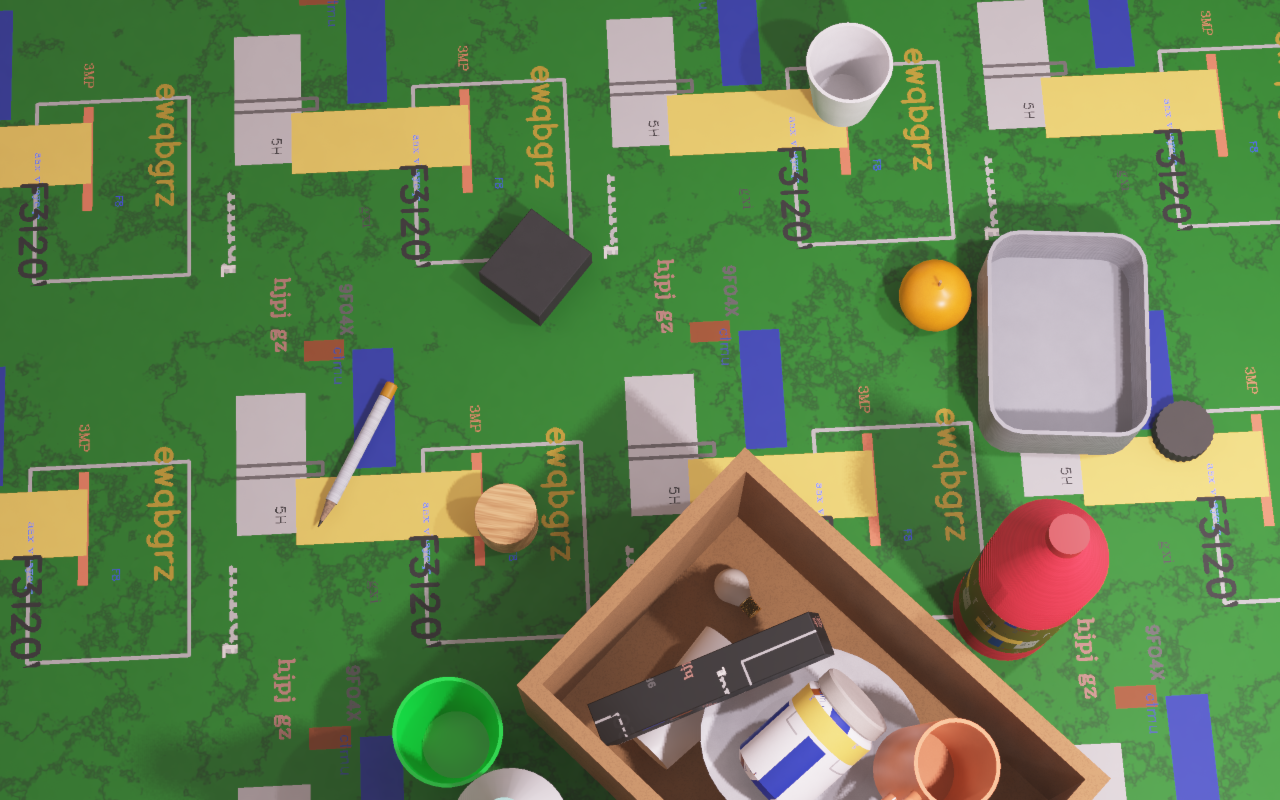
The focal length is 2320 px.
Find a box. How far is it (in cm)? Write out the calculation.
Location: (535, 267)
Edges: (507, 301), (563, 233)
Span in the image = sqrt((563 - 507)^2 + (301 - 233)^2) = 88 px
True span ≈ 7.8 cm
Distance = focal length * true span / span in the image = 2320 * 7.8 / 88 = 205.6 cm
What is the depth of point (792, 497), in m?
1.828
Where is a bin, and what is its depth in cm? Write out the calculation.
Location: (1063, 343)
Edges: (1064, 232), (1064, 453)
Span in the image = 453 - 232 = 221 px
True span ≈ 19.3 cm
Distance = focal length * true span / span in the image = 2320 * 19.3 / 221 = 202.6 cm
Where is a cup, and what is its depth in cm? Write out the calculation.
Location: (847, 72)
Edges: (816, 112), (872, 29)
Span in the image = sqrt((872 - 816)^2 + (112 - 29)^2) = 100 px
True span ≈ 8.7 cm
Distance = focal length * true span / span in the image = 2320 * 8.7 / 100 = 201.8 cm
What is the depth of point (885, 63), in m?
2.032
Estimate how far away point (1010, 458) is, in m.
2.012
